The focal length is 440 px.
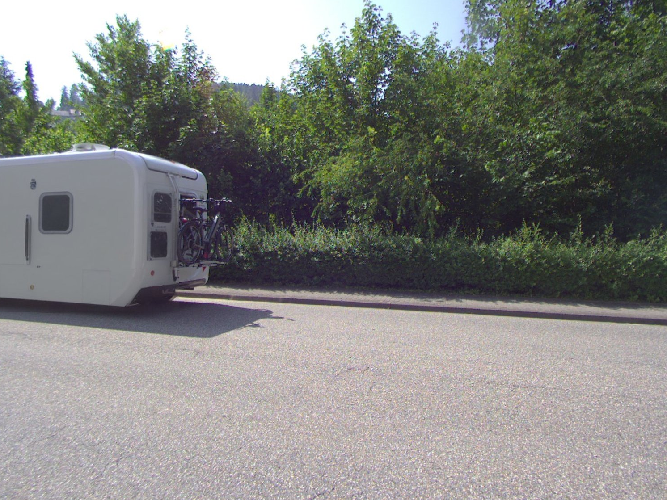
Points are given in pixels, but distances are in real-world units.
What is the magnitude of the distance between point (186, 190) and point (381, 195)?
17.8 ft

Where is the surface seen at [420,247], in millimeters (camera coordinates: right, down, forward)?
(1955, -53, 10147)

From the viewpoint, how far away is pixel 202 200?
774cm

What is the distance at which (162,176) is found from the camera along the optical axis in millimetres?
6810

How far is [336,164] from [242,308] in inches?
175

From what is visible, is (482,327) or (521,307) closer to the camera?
(482,327)

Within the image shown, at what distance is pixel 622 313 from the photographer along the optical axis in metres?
7.78

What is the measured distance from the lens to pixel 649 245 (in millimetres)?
9059

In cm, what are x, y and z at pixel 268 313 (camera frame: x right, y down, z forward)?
(-115, 106, 764)

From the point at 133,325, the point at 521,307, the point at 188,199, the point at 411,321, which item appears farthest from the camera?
the point at 521,307

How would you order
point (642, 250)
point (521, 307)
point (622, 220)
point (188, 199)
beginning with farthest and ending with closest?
point (622, 220) → point (642, 250) → point (521, 307) → point (188, 199)

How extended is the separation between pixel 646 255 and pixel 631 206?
230cm

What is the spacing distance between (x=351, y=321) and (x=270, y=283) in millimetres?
4105

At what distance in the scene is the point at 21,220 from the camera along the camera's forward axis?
7.63 m

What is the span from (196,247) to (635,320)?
741cm

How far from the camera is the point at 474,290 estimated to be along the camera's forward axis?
9803mm

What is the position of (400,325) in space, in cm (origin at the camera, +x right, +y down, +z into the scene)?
(102, 111, 683)

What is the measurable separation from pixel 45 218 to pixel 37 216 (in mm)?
172

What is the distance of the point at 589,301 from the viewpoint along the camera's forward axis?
8684 millimetres

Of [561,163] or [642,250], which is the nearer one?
[642,250]

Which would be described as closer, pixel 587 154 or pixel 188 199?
pixel 188 199

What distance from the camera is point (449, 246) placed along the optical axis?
395 inches

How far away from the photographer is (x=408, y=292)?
9.66 metres
